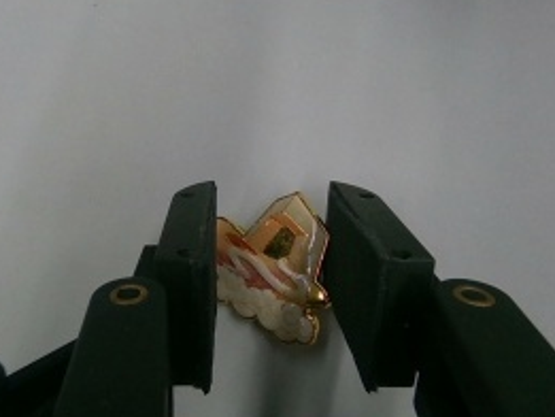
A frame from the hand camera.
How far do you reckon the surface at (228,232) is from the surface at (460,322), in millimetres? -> 54mm
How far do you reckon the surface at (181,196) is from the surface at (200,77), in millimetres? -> 60mm
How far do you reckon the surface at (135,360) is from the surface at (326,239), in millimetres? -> 50mm
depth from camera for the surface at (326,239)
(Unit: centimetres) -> 9.6cm
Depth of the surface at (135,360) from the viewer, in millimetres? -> 56mm
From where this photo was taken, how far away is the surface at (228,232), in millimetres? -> 104mm
